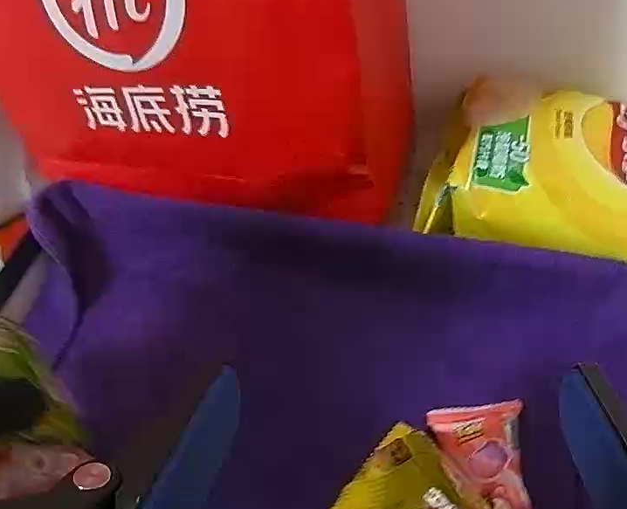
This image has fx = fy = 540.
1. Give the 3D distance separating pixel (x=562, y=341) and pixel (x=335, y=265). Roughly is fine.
11 centimeters
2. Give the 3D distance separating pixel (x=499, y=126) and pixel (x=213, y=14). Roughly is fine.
15 centimeters
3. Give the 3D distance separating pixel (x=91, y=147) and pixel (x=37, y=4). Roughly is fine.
9 centimeters
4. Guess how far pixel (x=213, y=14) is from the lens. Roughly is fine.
20 centimeters
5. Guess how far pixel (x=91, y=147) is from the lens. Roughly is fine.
29 centimeters
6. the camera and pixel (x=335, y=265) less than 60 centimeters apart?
yes
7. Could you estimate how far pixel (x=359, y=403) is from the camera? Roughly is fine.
23 centimeters
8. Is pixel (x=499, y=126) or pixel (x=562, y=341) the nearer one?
pixel (x=562, y=341)
